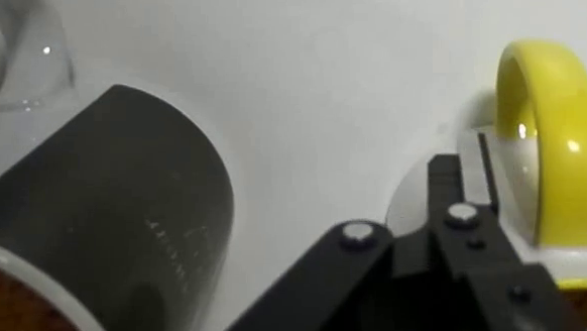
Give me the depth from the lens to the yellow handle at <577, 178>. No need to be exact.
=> Around 14 centimetres
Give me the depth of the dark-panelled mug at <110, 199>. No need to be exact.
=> Around 18 centimetres
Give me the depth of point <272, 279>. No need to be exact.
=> Around 26 centimetres
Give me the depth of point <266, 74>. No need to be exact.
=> Around 23 centimetres
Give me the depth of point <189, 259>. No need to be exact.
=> Around 20 centimetres
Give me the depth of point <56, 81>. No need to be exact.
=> Around 21 centimetres
